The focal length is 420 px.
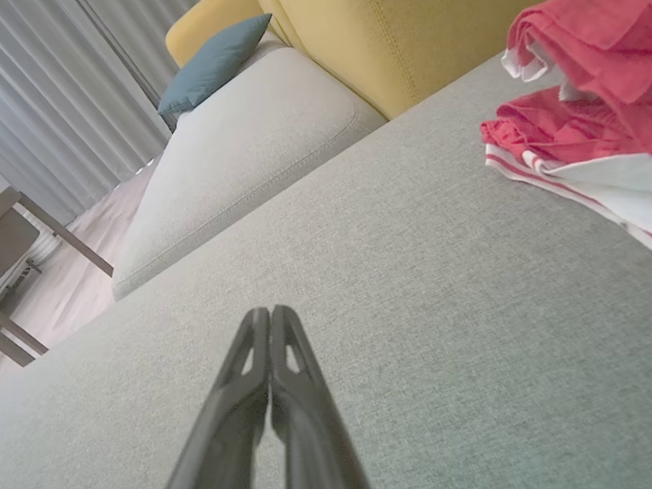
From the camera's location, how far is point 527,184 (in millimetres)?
260

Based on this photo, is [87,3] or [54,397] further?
[87,3]

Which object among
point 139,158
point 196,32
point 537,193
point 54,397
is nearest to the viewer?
point 537,193

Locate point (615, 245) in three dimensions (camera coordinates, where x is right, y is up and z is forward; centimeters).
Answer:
(12.9, -0.1, 20.5)

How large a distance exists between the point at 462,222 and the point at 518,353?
0.312ft

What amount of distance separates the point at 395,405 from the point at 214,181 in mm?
587

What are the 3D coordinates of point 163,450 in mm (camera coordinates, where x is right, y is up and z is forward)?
(-103, -131, 244)

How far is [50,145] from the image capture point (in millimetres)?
3528

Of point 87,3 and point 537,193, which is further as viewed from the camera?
point 87,3

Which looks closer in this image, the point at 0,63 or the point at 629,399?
the point at 629,399

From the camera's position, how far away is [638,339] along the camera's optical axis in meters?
0.173

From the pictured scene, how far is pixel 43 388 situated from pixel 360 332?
0.393 meters

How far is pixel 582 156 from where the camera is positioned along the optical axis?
0.224 m

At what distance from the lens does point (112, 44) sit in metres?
3.281

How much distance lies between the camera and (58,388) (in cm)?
38.9

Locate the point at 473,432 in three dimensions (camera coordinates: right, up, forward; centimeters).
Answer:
(6.0, -7.7, 17.4)

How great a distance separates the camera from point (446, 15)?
1.744ft

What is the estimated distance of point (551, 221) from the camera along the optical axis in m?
0.233

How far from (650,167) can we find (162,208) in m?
0.720

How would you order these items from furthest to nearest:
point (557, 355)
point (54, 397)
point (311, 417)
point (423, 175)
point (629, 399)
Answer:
point (54, 397) → point (423, 175) → point (557, 355) → point (629, 399) → point (311, 417)

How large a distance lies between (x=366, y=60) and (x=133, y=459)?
0.580m

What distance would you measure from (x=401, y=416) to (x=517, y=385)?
5.0 cm

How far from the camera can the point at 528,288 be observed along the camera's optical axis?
210 mm
